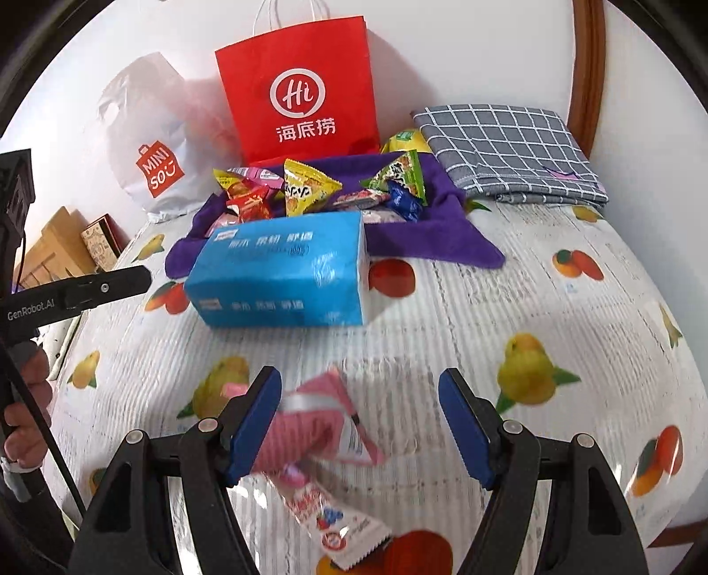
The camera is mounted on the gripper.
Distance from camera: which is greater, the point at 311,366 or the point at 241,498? the point at 311,366
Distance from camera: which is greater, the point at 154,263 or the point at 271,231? the point at 154,263
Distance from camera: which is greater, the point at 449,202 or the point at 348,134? the point at 348,134
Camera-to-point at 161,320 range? 0.252 meters
